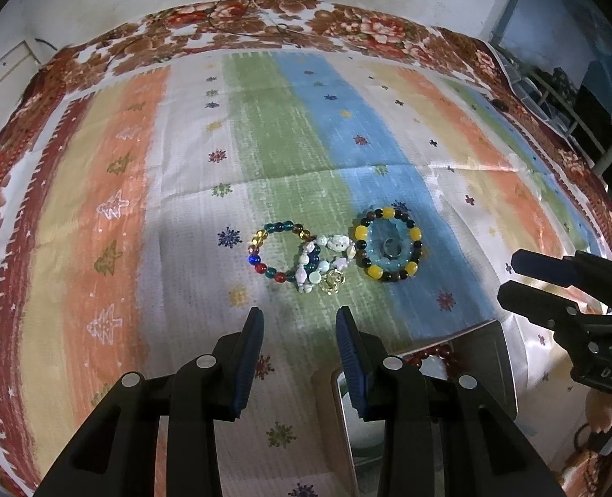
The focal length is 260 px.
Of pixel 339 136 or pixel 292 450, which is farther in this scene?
pixel 339 136

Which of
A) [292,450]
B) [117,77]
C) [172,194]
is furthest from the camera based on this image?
[117,77]

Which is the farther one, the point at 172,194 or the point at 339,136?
the point at 339,136

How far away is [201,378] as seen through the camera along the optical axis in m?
0.067

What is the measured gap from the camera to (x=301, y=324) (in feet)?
0.675

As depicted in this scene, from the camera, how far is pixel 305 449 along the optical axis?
0.153 metres

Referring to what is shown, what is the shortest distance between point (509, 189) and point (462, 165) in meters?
0.121

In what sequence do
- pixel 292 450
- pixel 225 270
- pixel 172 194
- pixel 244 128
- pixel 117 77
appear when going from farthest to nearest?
pixel 117 77 > pixel 244 128 > pixel 172 194 > pixel 225 270 > pixel 292 450

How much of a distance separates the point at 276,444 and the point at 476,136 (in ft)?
2.011

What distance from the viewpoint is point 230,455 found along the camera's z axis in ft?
0.456

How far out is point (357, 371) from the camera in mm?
76

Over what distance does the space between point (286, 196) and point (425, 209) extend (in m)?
0.167

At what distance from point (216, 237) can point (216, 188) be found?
0.060 meters

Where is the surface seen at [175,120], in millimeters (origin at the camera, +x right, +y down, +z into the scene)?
(-186, -186, 303)

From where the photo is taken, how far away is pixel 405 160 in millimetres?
325

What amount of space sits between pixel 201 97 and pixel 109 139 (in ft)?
0.528

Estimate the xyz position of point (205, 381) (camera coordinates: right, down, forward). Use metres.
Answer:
(-0.031, 0.041, 0.067)

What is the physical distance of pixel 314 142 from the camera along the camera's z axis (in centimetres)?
31.2

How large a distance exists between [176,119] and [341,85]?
0.981 ft

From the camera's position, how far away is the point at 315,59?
465 millimetres

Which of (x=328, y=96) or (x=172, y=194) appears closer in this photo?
(x=172, y=194)

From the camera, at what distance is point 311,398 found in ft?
0.579

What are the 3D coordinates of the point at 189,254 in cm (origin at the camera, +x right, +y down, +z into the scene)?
(-10.5, 0.5, 21.7)
